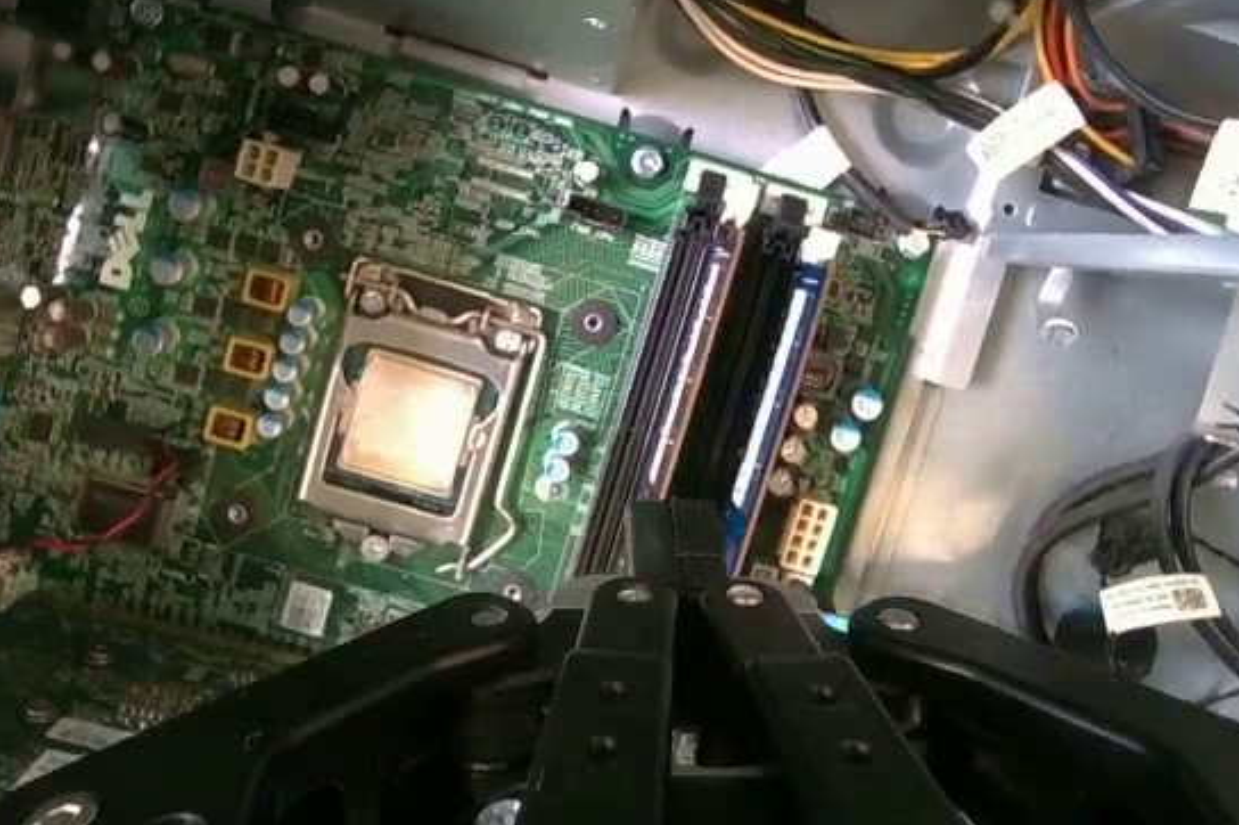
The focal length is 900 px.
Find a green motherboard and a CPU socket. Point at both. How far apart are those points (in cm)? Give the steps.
Green motherboard: pixel (358, 286), depth ≈ 23.0 cm
CPU socket: pixel (433, 377), depth ≈ 22.8 cm
Difference in the image plane ≈ 3.0 cm
Depth difference = 23.0 − 22.8 = 0.2 cm
Straight-line distance = √(difference in the image plane² + depth difference²) = √(3.0² + 0.2²) = 3.0 cm
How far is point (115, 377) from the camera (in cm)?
23.2
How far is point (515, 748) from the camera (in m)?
0.108
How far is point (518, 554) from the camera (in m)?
0.237
